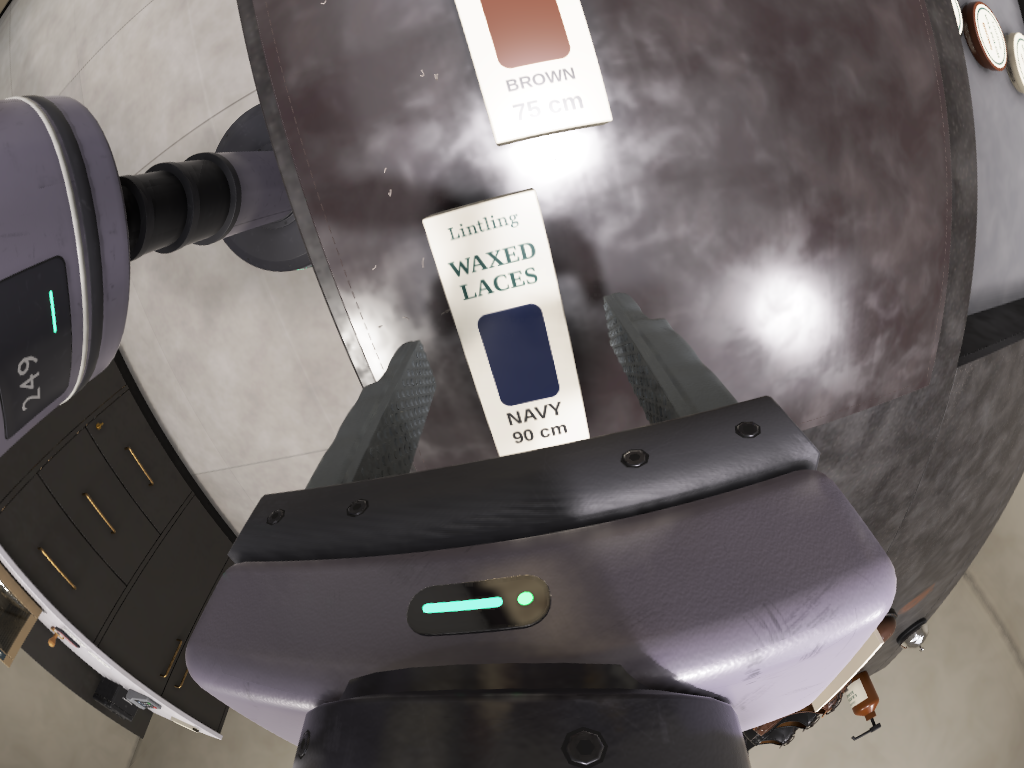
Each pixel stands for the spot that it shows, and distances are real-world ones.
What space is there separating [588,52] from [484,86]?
0.149 ft

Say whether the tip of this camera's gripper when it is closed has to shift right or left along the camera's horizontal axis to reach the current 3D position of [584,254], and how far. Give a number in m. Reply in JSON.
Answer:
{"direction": "right", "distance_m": 0.033}

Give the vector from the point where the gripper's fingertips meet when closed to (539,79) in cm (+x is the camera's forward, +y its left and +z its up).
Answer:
(-4.2, -0.9, 10.5)

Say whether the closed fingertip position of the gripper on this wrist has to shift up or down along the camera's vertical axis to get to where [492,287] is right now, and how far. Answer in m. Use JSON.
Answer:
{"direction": "up", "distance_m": 0.024}

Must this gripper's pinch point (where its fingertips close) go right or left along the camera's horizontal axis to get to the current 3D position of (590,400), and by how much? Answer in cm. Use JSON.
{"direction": "right", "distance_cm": 4.2}

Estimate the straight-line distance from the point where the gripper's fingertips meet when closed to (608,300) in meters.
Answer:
0.044

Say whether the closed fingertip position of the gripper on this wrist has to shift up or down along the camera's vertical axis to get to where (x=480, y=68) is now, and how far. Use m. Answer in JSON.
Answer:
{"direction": "up", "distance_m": 0.109}

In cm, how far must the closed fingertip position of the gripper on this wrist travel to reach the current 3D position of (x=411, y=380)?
5.0

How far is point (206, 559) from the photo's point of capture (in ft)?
4.711

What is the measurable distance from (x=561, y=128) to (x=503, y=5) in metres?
0.061

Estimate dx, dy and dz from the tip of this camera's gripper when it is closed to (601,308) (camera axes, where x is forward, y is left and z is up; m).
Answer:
(0.024, -0.043, 0.020)

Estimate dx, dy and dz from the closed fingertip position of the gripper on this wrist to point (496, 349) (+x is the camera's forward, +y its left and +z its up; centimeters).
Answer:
(1.6, 0.9, -0.2)

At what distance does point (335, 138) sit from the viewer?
6.57 inches

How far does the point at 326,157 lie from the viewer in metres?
0.171

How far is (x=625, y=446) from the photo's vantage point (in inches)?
2.80

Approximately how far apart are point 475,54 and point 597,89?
2.04 inches

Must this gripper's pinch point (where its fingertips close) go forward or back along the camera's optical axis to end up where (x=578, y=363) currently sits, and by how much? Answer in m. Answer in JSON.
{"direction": "forward", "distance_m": 0.039}

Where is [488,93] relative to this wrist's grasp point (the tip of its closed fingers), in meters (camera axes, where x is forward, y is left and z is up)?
(-0.039, 0.011, 0.099)

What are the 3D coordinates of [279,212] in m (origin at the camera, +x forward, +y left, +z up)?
(0.733, 0.472, 0.348)

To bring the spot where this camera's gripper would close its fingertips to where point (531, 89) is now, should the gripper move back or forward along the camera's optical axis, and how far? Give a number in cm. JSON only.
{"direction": "back", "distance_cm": 4.0}
